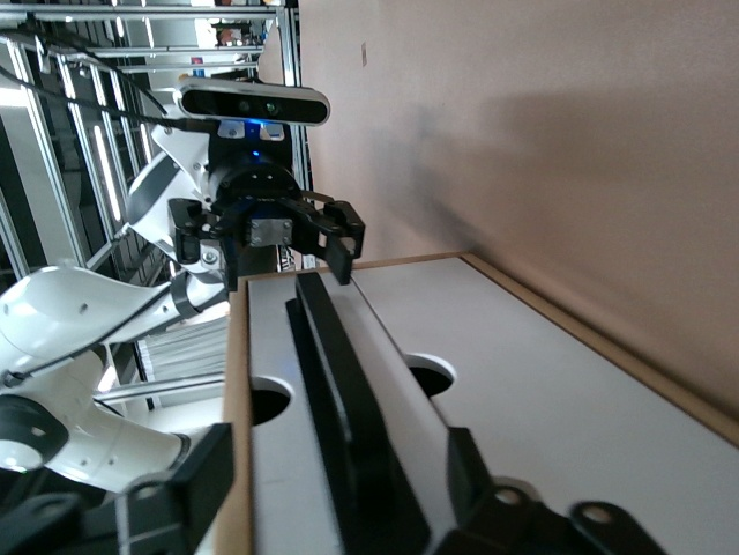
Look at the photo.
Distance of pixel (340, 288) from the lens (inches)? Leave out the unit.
12.1
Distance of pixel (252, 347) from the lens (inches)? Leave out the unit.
9.5
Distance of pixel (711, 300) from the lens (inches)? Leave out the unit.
7.1
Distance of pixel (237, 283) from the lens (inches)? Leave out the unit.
12.6
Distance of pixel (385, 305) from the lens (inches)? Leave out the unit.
11.1
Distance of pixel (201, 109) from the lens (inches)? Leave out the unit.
11.8
